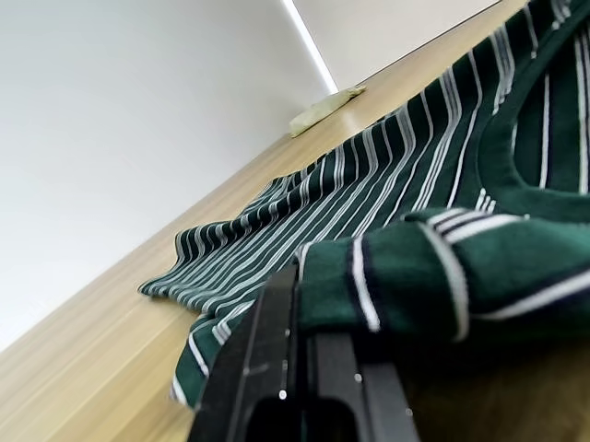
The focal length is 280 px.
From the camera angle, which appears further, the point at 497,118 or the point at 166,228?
the point at 166,228

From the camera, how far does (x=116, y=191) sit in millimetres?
592

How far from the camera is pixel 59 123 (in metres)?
0.521

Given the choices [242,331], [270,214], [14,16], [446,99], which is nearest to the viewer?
[242,331]

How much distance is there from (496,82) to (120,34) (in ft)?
2.356

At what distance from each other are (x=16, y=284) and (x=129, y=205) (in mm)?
234

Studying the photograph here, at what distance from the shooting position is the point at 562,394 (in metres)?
0.076

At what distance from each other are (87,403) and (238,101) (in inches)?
30.54

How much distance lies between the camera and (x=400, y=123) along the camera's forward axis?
0.248m

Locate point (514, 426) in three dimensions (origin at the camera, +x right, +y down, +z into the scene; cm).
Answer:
(6.0, 5.2, 7.6)

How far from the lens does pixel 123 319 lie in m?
0.312

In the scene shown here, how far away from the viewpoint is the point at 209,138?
73.3cm

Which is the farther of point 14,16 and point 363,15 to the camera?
point 363,15

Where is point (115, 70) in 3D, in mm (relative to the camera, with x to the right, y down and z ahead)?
(-382, -351, 583)

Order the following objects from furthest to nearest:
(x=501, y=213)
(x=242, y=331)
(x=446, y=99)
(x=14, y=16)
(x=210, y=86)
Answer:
(x=210, y=86) → (x=14, y=16) → (x=446, y=99) → (x=501, y=213) → (x=242, y=331)

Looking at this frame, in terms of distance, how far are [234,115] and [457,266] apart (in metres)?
0.821

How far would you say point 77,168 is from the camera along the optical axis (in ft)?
1.784

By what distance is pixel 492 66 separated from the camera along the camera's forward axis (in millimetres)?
208

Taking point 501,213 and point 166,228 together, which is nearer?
point 501,213

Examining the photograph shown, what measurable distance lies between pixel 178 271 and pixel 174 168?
410 millimetres

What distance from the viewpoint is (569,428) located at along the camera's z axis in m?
0.071

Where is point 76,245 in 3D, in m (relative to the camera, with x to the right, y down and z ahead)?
(-0.430, 0.015, 0.544)

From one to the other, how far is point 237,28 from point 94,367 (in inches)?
34.57
